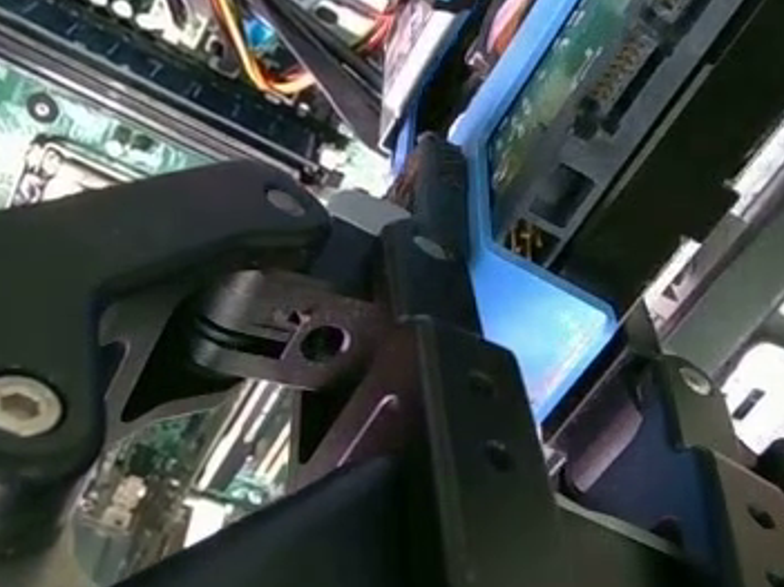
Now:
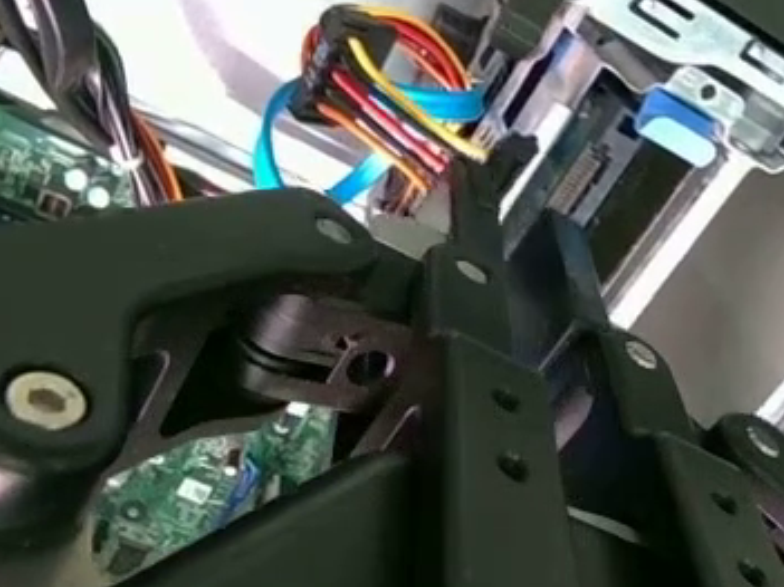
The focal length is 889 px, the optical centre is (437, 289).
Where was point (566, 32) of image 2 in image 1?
out of view
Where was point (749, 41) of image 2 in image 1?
out of view
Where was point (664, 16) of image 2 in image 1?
out of view
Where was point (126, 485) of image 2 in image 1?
hidden
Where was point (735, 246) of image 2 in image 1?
hidden
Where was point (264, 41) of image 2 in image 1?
out of view
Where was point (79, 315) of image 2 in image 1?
on the gripper
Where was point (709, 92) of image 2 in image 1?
out of view
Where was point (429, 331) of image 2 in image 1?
on the gripper
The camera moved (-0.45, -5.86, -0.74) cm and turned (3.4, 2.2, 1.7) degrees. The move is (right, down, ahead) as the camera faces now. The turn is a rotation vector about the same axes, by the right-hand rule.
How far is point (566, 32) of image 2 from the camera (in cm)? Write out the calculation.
In image 1: out of view, so can't triangulate
Depth by eye ≈ 21.9 cm
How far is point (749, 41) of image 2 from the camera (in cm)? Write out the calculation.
In image 1: out of view, so can't triangulate
Depth by eye ≈ 16.2 cm
